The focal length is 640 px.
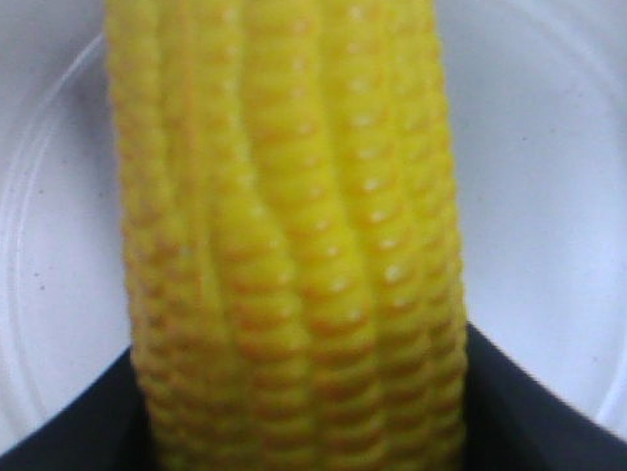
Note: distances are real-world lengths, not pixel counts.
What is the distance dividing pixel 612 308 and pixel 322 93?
10.6 cm

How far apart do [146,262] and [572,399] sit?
11.4 cm

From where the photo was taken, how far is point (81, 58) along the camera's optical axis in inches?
5.61

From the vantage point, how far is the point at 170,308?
81 millimetres

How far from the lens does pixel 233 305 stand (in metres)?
0.078

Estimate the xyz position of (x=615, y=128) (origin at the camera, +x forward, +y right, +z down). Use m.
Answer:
(0.141, 0.066, -0.024)

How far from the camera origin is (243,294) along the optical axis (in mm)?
77

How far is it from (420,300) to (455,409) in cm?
1.7

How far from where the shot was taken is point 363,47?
0.246 ft

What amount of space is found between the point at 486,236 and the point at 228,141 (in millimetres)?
90

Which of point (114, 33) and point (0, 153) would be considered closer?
point (114, 33)

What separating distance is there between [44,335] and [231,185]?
0.342ft

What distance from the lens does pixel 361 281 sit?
79mm

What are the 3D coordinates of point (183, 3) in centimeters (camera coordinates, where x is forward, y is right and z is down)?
(7.4, -1.6, -2.8)

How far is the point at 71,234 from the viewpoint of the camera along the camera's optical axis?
6.08 inches

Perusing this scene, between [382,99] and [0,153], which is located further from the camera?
[0,153]

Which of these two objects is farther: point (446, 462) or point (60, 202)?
point (60, 202)

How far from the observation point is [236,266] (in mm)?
77

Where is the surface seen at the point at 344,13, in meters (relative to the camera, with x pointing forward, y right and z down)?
(0.074, 0.004, -0.026)

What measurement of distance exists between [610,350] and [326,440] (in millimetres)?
96

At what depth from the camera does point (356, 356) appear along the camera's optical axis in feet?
0.264
